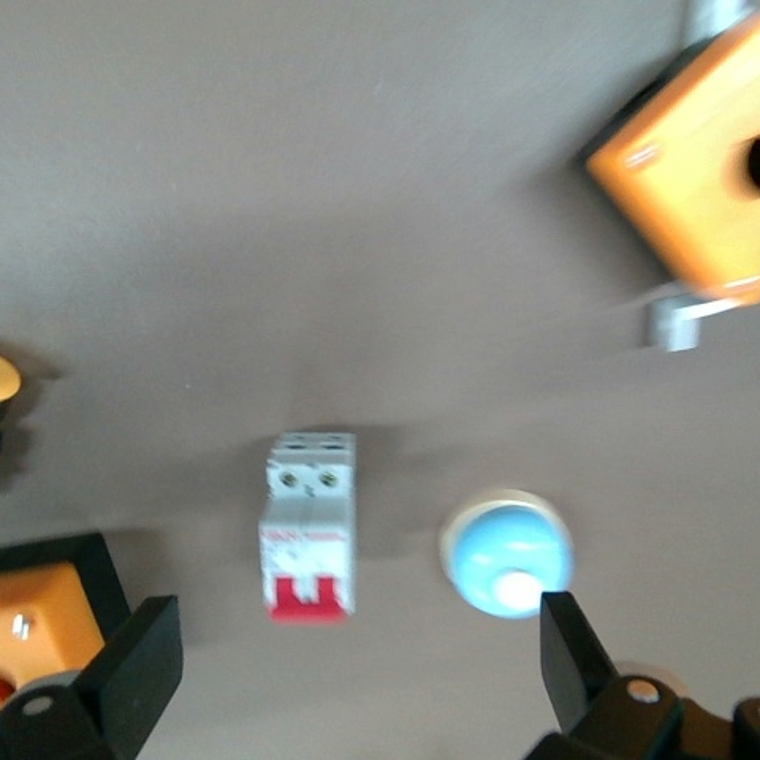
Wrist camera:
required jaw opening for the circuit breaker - 40 millimeters
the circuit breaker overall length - 86 millimeters
